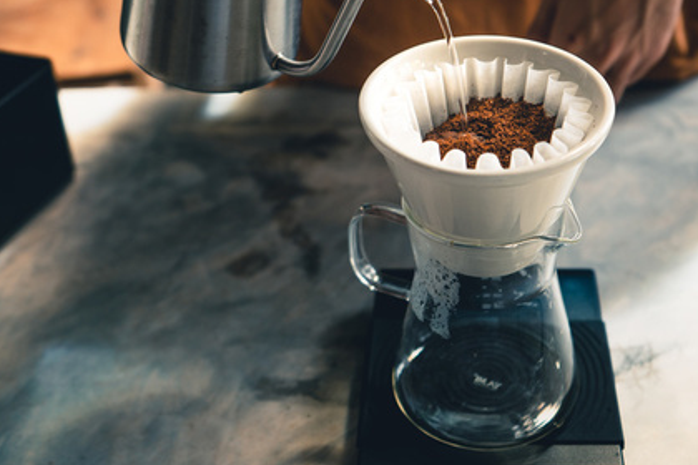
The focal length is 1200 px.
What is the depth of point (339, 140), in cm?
78.1
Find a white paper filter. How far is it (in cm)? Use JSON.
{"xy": [481, 83], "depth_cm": 57.4}
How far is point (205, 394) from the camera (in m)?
0.60
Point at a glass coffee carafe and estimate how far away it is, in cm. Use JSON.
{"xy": [477, 331], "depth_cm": 57.9}
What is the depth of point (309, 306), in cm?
64.8
